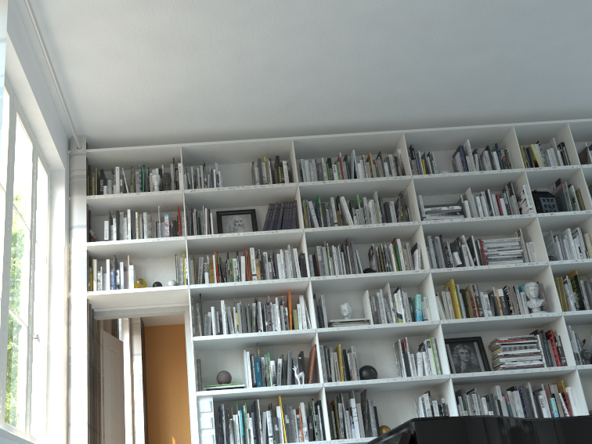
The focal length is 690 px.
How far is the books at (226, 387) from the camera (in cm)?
474.3
